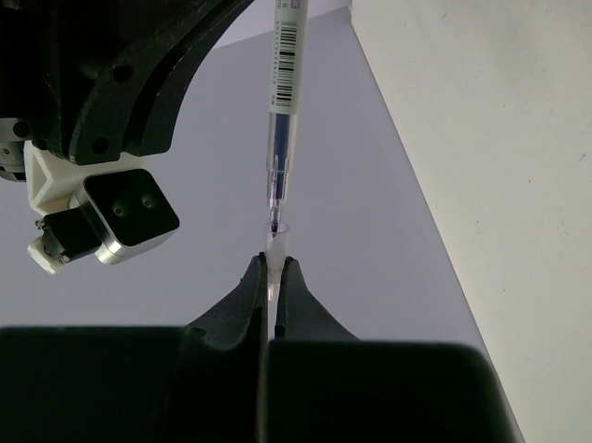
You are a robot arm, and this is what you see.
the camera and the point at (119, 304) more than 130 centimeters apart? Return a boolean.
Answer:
false
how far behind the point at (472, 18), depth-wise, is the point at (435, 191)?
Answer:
23.9 centimeters behind.
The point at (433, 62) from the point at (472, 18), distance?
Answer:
It comes to 10.8 centimeters.
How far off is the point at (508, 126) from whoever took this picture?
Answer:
Depth: 36.8 centimeters.
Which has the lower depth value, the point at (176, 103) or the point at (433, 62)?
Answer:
That's the point at (176, 103).
